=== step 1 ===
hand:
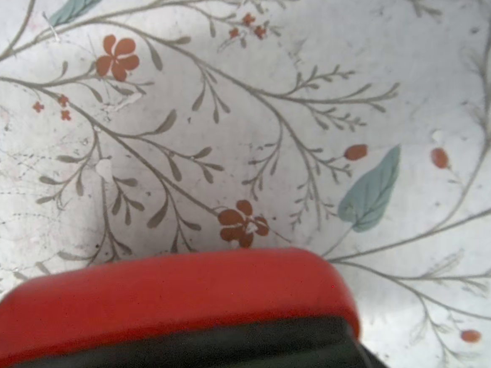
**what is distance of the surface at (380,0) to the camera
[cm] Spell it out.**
eleven centimetres

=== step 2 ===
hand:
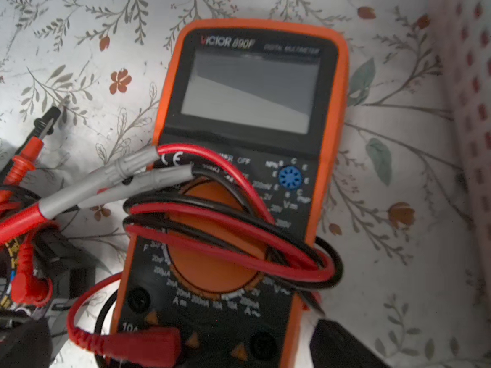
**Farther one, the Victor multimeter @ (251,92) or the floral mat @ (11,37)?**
the floral mat

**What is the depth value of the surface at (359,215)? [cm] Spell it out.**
sixteen centimetres

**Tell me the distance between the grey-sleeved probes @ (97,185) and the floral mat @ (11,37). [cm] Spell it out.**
seventeen centimetres

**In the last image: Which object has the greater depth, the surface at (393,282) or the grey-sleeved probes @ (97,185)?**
the surface at (393,282)

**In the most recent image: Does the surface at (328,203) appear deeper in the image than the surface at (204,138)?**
yes

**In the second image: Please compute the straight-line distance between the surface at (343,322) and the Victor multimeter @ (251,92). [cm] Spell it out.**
eleven centimetres

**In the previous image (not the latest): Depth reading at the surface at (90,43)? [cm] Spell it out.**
ten centimetres

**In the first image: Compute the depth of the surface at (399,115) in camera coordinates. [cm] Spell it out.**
twelve centimetres

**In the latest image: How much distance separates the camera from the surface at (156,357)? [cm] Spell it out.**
ten centimetres

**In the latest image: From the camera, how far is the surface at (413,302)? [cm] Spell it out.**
sixteen centimetres

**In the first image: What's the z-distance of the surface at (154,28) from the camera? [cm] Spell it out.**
ten centimetres

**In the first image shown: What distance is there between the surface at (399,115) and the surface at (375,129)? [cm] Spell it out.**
one centimetre

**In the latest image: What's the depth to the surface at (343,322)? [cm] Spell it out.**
sixteen centimetres

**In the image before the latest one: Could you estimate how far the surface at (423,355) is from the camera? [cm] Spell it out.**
fourteen centimetres

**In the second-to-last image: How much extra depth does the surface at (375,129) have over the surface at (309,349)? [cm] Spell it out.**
five centimetres

